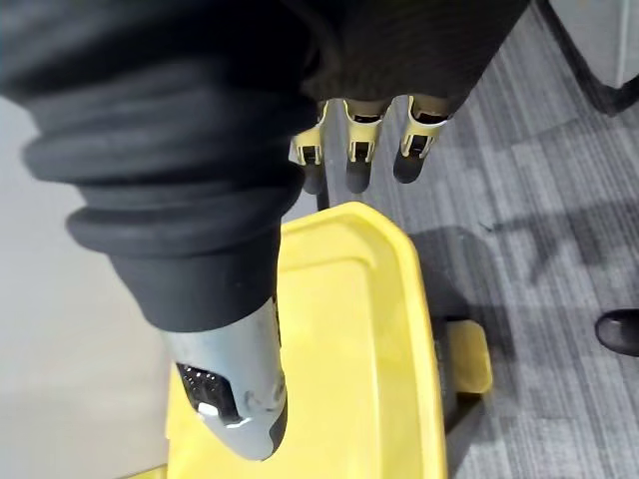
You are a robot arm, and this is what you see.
The camera is separated from the surface at 562,34 by 56.9 centimetres.
The image puts the surface at 571,402 at a depth of 46.6 centimetres.
Looking through the camera, the surface at 476,94 is about 65.8 centimetres away.
Between the surface at 562,34 and the surface at 388,380, the distance is 75.1 centimetres.
When the surface at 581,206 and the surface at 51,422 are compared by camera distance, the farther is the surface at 581,206.
Between the surface at 388,380 and the surface at 495,445, the more distant from the lens is the surface at 495,445.
The estimated distance from the surface at 571,402 to the surface at 476,94 is 61.2 centimetres.
